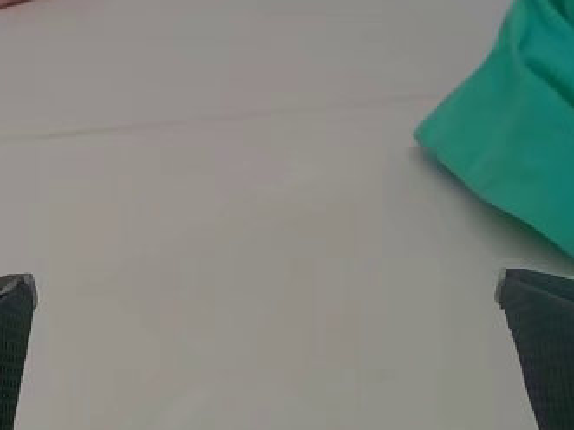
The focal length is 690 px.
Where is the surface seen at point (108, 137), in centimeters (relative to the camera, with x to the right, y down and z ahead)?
(-8.8, -3.8, 33.1)

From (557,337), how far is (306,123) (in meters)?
0.23

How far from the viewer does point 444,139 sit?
0.25 m

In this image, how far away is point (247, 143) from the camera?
0.31 meters

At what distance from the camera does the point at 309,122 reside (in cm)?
31.5

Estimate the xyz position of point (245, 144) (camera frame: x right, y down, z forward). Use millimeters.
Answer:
(-19, -31, 306)

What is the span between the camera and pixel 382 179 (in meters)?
0.27

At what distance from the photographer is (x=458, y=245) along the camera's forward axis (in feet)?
0.76

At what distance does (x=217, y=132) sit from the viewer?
320mm

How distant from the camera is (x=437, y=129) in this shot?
0.852ft

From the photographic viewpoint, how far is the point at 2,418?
0.08 m

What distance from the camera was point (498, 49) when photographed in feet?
0.81

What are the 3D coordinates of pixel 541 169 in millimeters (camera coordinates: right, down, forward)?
(78, -14, 219)
